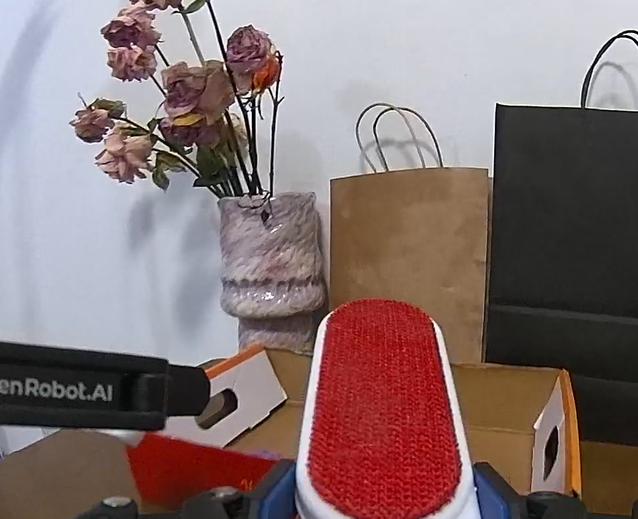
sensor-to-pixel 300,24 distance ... 0.658 meters
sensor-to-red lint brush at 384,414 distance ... 0.138 meters
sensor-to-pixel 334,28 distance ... 0.634 meters
